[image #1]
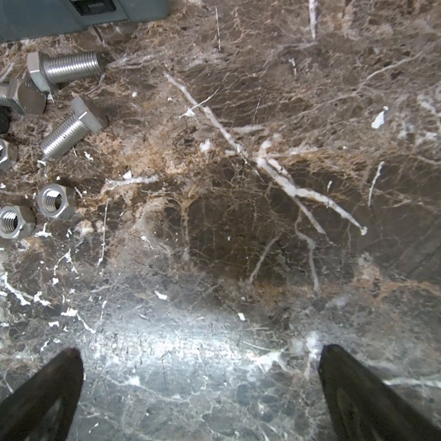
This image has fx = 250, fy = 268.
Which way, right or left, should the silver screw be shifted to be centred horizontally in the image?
right
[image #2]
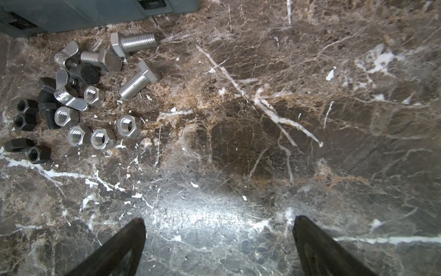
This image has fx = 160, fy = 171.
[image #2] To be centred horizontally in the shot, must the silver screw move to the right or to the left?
right
